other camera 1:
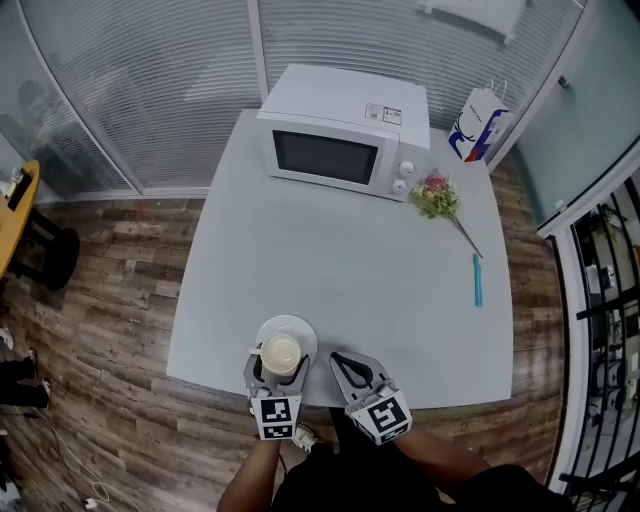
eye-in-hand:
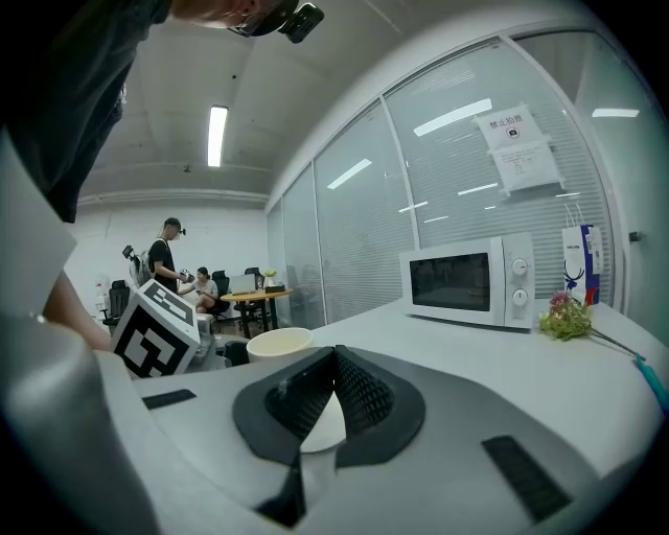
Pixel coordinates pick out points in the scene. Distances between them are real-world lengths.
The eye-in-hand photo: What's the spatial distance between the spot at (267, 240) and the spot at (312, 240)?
2.04 metres
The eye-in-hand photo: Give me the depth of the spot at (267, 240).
3.39 metres
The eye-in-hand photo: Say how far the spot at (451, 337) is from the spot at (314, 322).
1.75 metres
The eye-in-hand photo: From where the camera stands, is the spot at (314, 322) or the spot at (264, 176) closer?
The spot at (314, 322)
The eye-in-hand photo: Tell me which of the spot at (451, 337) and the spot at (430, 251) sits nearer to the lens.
The spot at (451, 337)
